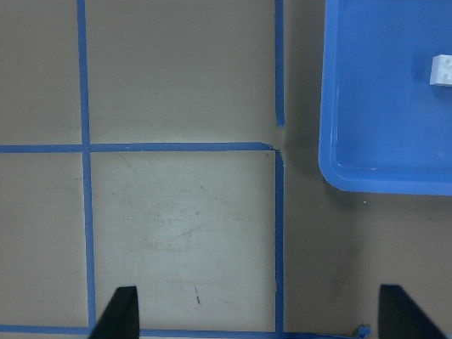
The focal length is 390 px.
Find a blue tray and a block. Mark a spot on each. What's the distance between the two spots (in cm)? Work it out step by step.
Blue tray: pixel (402, 134), depth ≈ 46.8 cm
Block: pixel (449, 68), depth ≈ 43.9 cm
Offset in the image plane ≈ 8.4 cm
Depth offset = 46.8 − 43.9 = 2.9 cm
Total distance = √(offset in the image plane² + depth offset²) = √(8.4² + 2.9²) = 8.9 cm
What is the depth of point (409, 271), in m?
0.480
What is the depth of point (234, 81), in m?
0.477
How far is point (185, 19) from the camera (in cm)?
47.6
